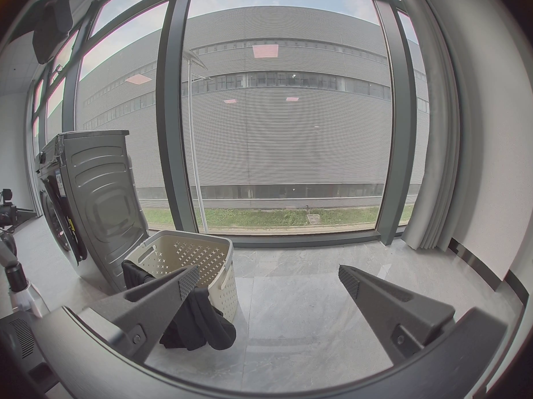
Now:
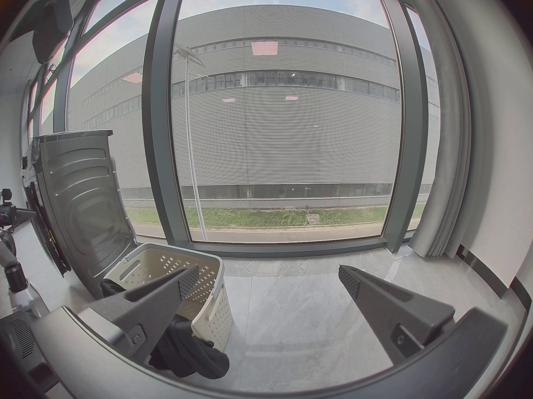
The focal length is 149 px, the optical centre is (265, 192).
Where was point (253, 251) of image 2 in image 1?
[256, 242]
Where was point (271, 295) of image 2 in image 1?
[273, 280]
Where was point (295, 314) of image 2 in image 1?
[294, 296]
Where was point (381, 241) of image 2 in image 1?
[375, 234]
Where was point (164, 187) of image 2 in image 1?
[176, 183]
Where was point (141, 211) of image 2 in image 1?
[151, 206]
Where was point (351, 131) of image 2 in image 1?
[344, 132]
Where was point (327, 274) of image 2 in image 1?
[323, 262]
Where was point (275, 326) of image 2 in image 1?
[276, 306]
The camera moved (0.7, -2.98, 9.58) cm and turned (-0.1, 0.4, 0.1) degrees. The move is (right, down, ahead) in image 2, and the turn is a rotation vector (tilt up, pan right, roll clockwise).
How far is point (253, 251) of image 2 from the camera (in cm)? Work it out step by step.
Same point in image 1: (256, 242)
Lens distortion: small
Corrected for the turn = (256, 242) rotated by (0.1, -0.4, -0.1) degrees = (255, 242)
Shift in y = 242 - 251 = -9 px, too small to triangulate
Estimated depth ~ 90.1 cm
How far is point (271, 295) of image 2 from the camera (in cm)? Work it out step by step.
Same point in image 1: (273, 280)
Lens distortion: too large to triangulate
Estimated depth ~ 63.7 cm
